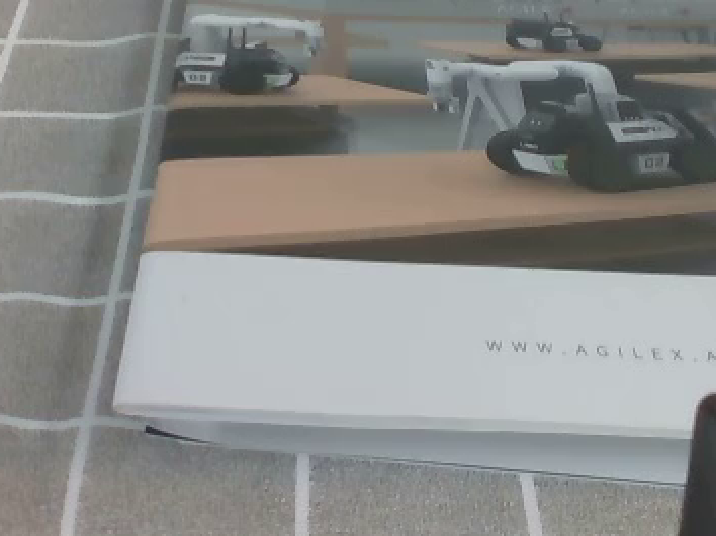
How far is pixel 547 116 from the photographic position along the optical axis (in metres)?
0.311

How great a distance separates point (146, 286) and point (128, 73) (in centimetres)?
12.1

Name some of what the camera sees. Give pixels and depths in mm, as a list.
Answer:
- white robot brochure [490, 130]: 309 mm

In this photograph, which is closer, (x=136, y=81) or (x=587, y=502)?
(x=587, y=502)

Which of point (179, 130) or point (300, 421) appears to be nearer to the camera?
point (300, 421)

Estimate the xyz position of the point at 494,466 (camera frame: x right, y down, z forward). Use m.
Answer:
(0.029, 0.042, 0.264)

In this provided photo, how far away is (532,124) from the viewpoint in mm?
308

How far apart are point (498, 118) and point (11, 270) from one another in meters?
0.129

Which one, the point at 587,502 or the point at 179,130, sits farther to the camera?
the point at 179,130

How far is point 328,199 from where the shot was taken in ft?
0.953

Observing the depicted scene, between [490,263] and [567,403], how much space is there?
40 millimetres

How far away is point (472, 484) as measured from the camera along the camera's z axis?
262mm

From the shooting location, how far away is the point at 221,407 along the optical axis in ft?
0.810

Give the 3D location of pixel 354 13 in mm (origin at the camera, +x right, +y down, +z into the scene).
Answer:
(-1, -73, 351)

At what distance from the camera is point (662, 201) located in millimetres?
290

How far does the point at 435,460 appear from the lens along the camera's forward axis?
26.5 centimetres

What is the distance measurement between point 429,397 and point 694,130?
0.110 m

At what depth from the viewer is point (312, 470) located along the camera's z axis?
265 millimetres
